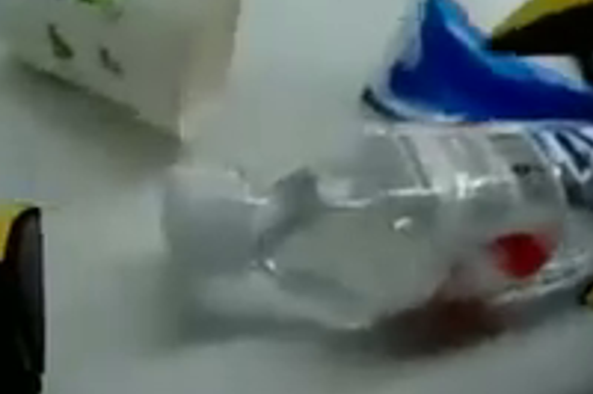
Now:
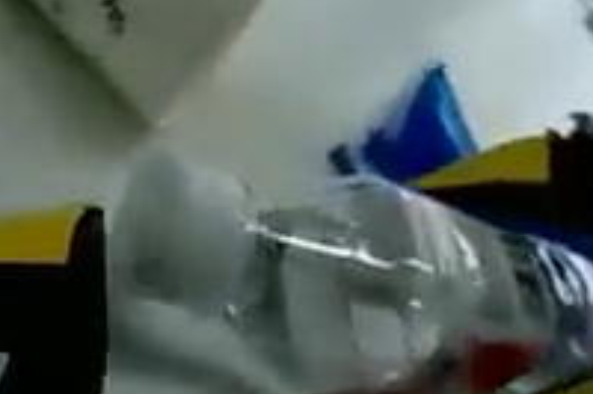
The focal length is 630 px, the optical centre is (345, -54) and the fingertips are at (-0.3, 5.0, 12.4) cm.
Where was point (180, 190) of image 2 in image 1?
[185, 191]
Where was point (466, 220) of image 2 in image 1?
[460, 132]
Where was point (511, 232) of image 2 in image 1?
[513, 127]
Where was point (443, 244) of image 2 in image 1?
[432, 165]
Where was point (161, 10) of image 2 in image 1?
[143, 50]
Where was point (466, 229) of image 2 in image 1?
[459, 141]
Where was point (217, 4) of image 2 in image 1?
[180, 31]
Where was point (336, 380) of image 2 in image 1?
[378, 305]
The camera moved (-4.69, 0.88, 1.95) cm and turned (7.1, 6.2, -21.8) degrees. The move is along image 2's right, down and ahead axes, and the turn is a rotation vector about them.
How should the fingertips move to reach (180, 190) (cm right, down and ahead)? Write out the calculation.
In image 1: (185, 191)
Lens distortion: large, but it mostly cancels out here
Without the rotation = (185, 191) rotated by (-7.1, -6.2, 21.8) degrees = (-3, 197)
Parallax in x = -3 - 180 = -183 px
Pixels from centre = -3 - 345 = -348 px
Depth = (focal length · move right - pixels from centre · move ahead) / parallax = (630 · (-4.69) - (-348) · 1.95) / (-183) = (-2954.7 - (-678.6)) / (-183) = -2276.1 / (-183) = 12.4 cm
Right of the camera ≈ -3.5 cm
Down from the camera ≈ 5.2 cm
Offset = (right, down, depth) - fingertips = (-3.5, 5.2, 12.4) - (-0.3, 5.0, 12.4) = (-3.2, 0.2, 0.0) cm
Between the fingers? maybe
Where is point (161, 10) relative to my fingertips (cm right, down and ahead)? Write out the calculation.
In image 1: (143, 50)
Lens distortion: small
Without the rotation = (143, 50) rotated by (-7.1, -6.2, 21.8) degrees = (19, 34)
Parallax in x = 19 - 161 = -142 px
Pixels from centre = 19 - 345 = -326 px
Depth = (focal length · move right - pixels from centre · move ahead) / parallax = (630 · (-4.69) - (-326) · 1.95) / (-142) = (-2954.7 - (-635.7)) / (-142) = -2319 / (-142) = 16.3 cm
Right of the camera = (x - centre x) · depth / focal length = (161 - 345) · 16.3 / 630 = -4.8 cm
Down from the camera = (y - centre y) · depth / focal length = (10 - (-54)) · 16.3 / 630 = 1.7 cm
Offset = (right, down, depth) - fingertips = (-4.8, 1.7, 16.3) - (-0.3, 5.0, 12.4) = (-4.5, -3.3, 3.9) cm
Between the fingers? no
